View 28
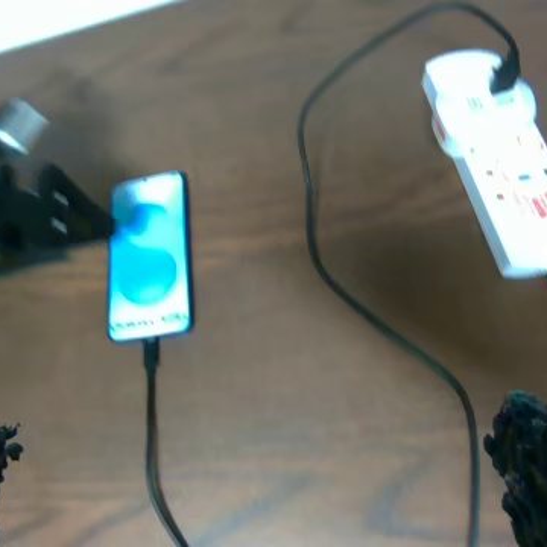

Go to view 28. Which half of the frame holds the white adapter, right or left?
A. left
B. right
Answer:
B
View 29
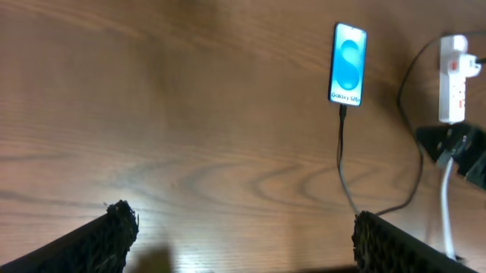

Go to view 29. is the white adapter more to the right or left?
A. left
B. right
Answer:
B
